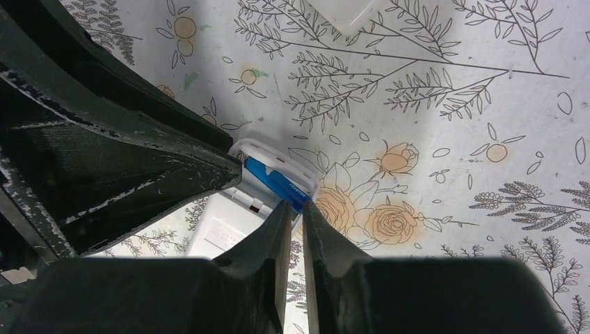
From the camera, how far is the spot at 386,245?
7.0 in
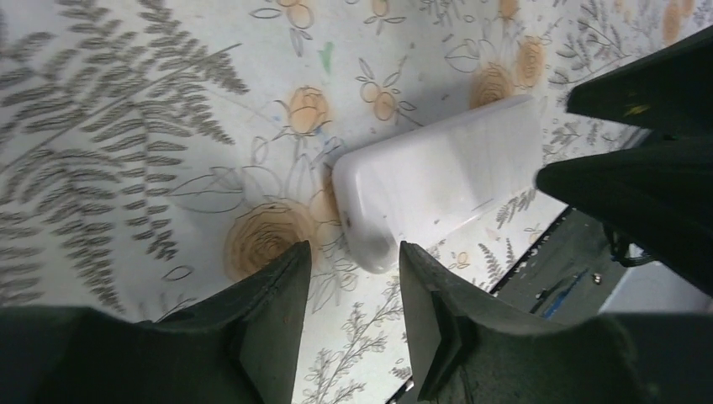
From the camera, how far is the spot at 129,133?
4.4 in
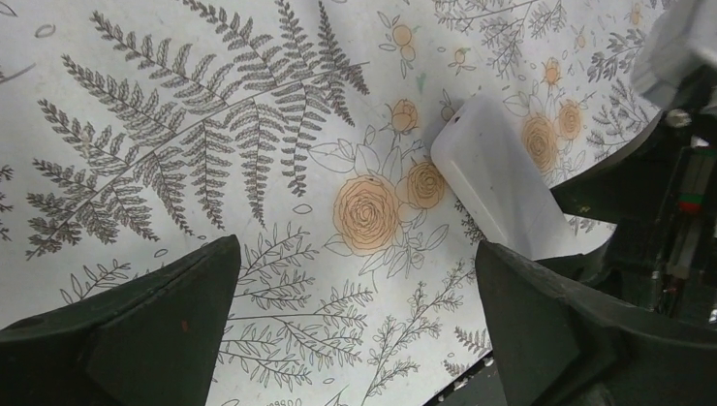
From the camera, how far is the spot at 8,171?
5.5 in
